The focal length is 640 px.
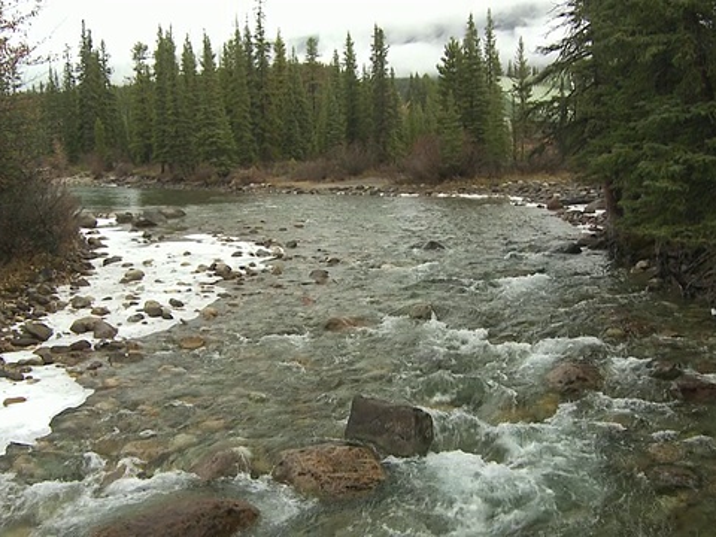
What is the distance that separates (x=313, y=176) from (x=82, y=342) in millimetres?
52583

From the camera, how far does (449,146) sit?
175ft

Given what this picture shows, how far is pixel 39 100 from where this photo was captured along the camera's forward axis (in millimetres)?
16289

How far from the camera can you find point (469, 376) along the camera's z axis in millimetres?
9789

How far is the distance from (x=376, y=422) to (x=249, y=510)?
2.06 metres

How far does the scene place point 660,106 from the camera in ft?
28.2

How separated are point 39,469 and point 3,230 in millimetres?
9751

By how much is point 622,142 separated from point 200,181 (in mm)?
58970

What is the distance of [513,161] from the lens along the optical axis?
191ft

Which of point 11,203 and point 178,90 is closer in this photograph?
point 11,203

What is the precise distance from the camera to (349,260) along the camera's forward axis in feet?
64.7

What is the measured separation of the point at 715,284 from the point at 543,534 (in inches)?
337

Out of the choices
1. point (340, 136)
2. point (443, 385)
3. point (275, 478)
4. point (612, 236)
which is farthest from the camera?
point (340, 136)

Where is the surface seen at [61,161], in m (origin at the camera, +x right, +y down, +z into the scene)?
(-9.14, -3.29, 19.74)

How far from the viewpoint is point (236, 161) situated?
68.6 meters

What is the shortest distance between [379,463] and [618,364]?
4786 mm

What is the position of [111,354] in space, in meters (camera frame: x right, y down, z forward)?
(-4.18, 1.45, 10.83)

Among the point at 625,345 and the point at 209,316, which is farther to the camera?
the point at 209,316

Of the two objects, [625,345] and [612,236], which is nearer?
[625,345]

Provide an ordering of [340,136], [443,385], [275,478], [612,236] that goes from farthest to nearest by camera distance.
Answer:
[340,136] > [612,236] > [443,385] > [275,478]

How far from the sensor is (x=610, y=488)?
662 centimetres

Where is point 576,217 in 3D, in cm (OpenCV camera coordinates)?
(974, -229, 2818)

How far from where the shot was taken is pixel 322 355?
11.0 m
